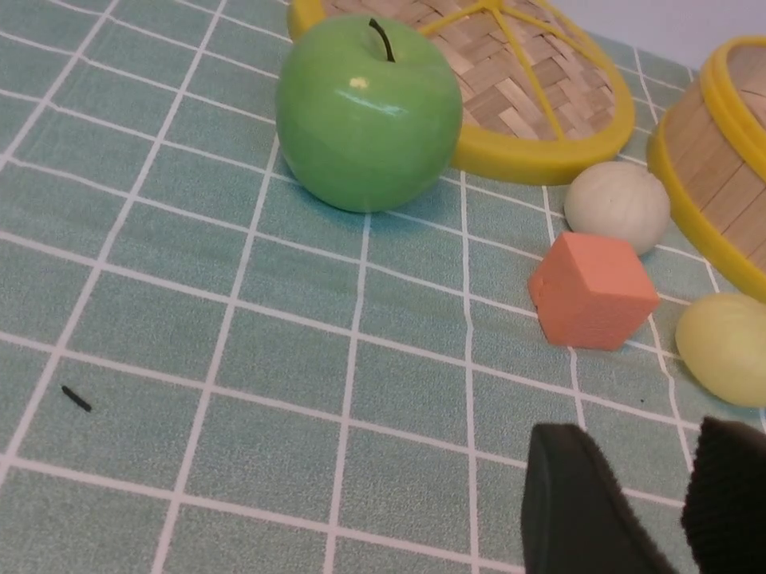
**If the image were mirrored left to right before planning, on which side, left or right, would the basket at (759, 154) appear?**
left

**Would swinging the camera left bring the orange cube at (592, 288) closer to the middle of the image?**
no

